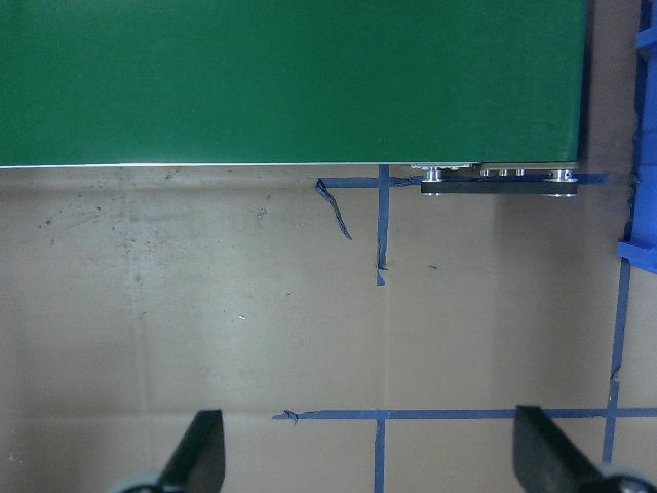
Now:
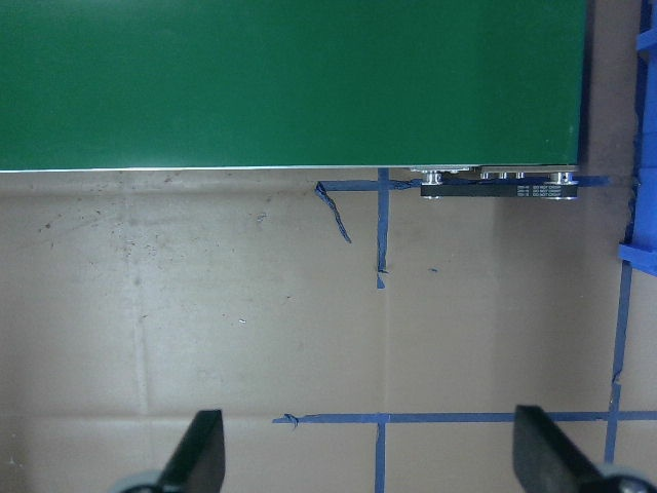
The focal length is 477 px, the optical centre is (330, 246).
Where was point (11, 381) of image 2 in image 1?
[11, 377]
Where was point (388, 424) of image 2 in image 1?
[388, 421]
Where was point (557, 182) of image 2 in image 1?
[557, 179]
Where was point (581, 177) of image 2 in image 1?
[581, 174]
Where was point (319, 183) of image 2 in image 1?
[320, 180]
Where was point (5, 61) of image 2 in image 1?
[6, 56]
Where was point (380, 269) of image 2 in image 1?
[380, 266]
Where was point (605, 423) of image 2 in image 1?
[603, 420]
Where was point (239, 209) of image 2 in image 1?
[240, 205]
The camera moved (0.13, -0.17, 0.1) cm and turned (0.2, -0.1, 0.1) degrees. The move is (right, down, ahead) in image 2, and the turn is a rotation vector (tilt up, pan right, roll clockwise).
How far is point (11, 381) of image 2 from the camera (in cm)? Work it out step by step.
Match in image 1: (11, 377)
Lens distortion: small
Without the rotation = (11, 377) rotated by (-0.2, 0.1, -0.1) degrees = (12, 379)
Shift in y = 379 - 381 = -2 px, too small to triangulate
Estimated depth: about 49.5 cm
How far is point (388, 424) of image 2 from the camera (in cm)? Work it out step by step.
Match in image 1: (388, 421)
Lens distortion: small
Without the rotation = (388, 421) rotated by (-0.2, 0.1, -0.1) degrees = (389, 423)
Shift in x = 389 - 388 = 1 px, too small to triangulate
Estimated depth: about 49.5 cm
